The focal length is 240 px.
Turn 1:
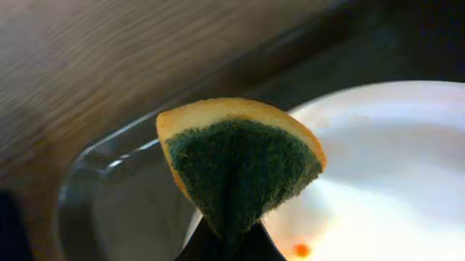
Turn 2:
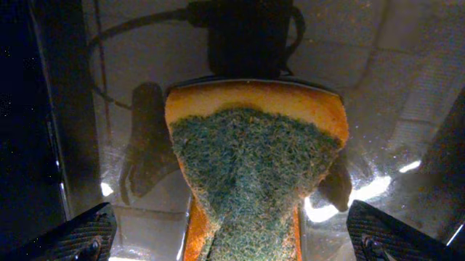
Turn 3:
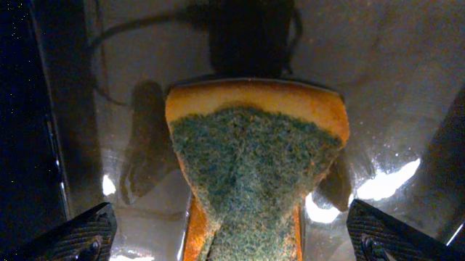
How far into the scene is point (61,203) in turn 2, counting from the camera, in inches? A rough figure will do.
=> 4 inches.
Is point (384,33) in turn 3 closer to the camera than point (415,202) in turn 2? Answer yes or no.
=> Yes.
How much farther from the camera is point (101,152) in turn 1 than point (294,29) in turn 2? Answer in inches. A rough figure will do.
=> 3 inches.
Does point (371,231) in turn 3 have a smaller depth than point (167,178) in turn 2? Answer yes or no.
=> Yes.
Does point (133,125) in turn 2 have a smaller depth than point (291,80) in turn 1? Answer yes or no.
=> Yes.
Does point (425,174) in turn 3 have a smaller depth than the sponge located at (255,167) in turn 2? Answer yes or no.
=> No.
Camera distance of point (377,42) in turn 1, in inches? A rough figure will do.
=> 5 inches.
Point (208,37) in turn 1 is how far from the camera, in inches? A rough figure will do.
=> 6 inches.
